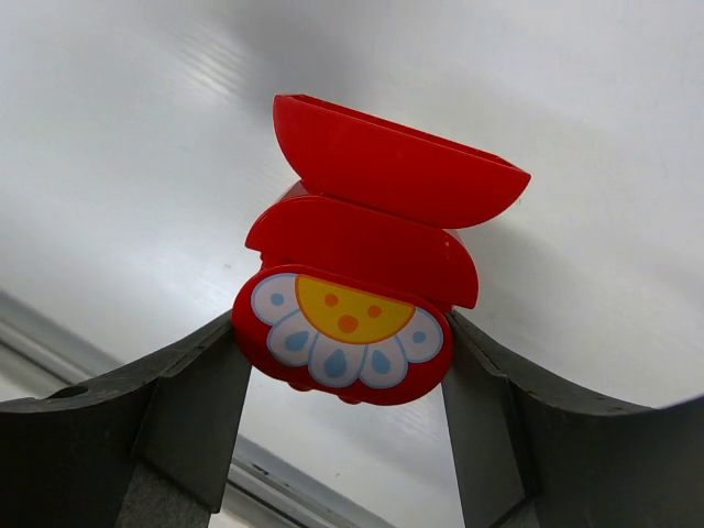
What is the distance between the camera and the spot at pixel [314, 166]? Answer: 10.4 cm
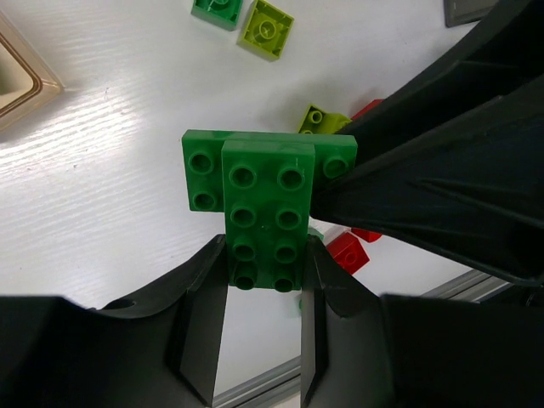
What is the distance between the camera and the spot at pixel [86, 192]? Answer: 25.3 cm
